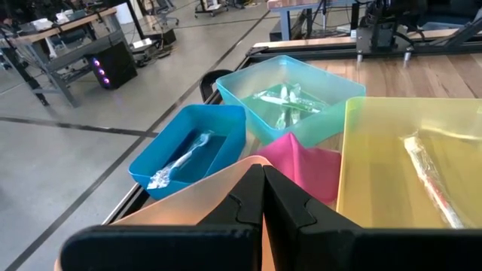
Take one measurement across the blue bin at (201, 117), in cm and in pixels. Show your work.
True span ≈ 19.8 cm
Opposite edges: (131, 174), (245, 117)
Apparent span = sqrt((245 - 131)^2 + (174 - 117)^2) = 127 px
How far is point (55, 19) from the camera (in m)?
2.927
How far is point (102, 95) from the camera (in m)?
3.182
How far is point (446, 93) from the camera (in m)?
0.457
